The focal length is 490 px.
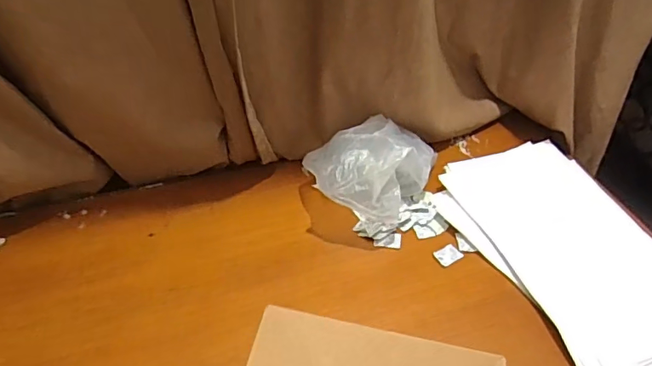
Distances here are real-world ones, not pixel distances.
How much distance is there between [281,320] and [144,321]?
25.8 cm

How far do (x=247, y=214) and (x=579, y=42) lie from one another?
0.601 meters

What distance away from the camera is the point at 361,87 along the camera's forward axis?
30.70 inches

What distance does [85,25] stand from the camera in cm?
60.8

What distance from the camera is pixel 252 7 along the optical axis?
663 millimetres

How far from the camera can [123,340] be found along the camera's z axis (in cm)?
65.5

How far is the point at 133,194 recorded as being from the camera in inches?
34.32

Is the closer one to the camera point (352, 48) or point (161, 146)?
point (352, 48)

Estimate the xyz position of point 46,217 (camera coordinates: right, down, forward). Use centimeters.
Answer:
(-47.5, 5.9, 82.8)

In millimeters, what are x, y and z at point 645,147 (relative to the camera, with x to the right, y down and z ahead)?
(1126, -124, 1715)

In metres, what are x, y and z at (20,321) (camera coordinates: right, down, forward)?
(-0.425, 0.193, 0.679)

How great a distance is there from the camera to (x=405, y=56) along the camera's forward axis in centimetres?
72.6

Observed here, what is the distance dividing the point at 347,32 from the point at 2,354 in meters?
0.639

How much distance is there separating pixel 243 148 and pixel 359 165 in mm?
213

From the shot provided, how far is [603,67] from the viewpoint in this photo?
0.809 meters

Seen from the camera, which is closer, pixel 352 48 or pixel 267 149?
pixel 352 48

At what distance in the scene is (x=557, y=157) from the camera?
89.0 cm

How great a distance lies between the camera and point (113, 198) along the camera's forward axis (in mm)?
861

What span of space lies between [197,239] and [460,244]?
16.49 inches

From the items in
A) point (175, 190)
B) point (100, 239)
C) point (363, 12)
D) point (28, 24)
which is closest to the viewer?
point (28, 24)

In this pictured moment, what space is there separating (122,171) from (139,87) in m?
0.204

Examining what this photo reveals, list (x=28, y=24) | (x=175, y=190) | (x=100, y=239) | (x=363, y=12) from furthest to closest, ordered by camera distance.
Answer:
(x=175, y=190)
(x=100, y=239)
(x=363, y=12)
(x=28, y=24)
